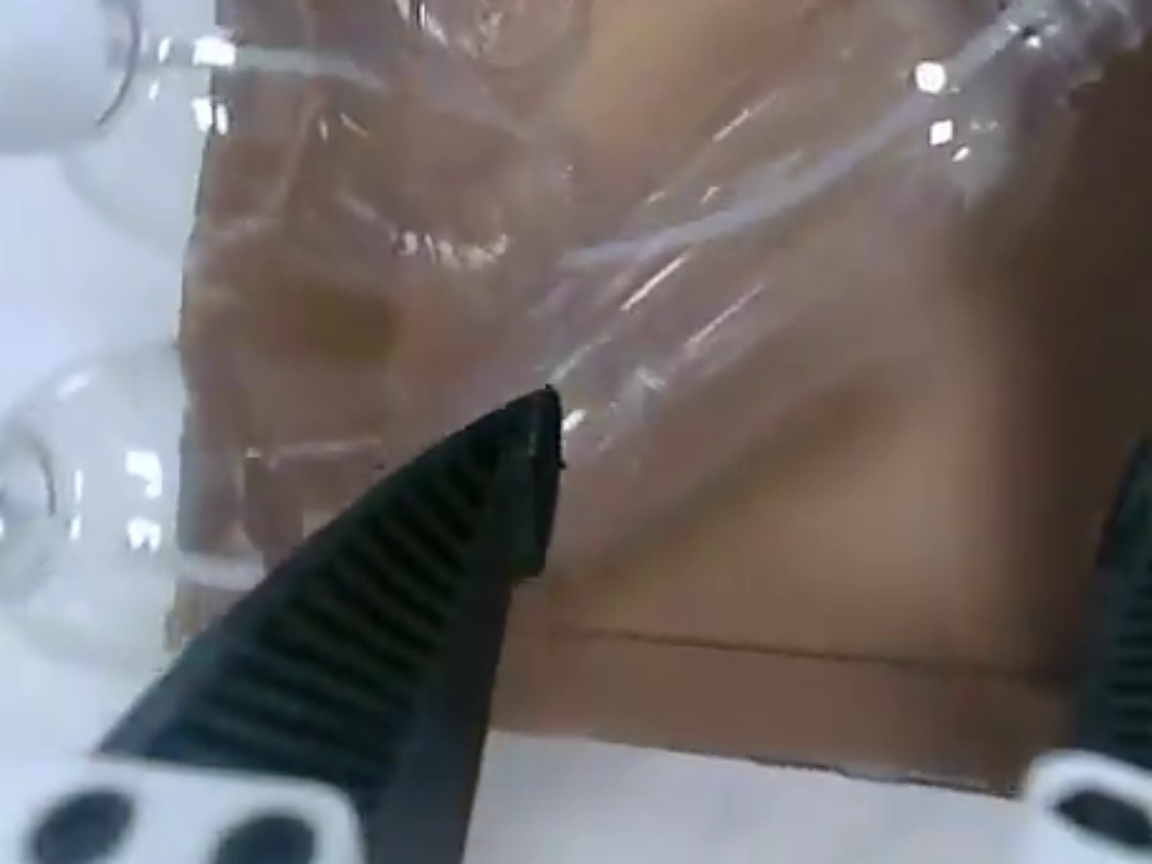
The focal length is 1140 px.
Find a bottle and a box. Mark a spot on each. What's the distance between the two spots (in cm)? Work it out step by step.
Bottle: pixel (84, 516), depth ~ 27.3 cm
Box: pixel (860, 546), depth ~ 19.6 cm
Offset across the image ~ 17.1 cm
Depth offset = 27.3 - 19.6 = 7.7 cm
Straight-line distance = sqrt(offset across the image**2 + depth offset**2) = sqrt(17.1**2 + 7.7**2) = 18.8 cm
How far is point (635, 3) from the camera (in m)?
0.237
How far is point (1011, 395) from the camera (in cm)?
19.2
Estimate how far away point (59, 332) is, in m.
0.283
